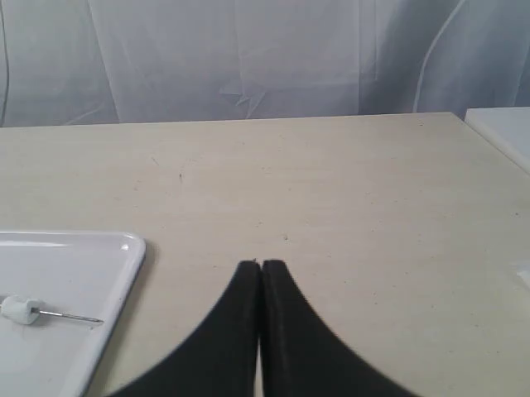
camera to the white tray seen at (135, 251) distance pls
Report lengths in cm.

39.8

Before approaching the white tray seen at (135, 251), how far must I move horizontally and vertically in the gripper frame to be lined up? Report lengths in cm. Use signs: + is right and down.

-12.1, 13.1

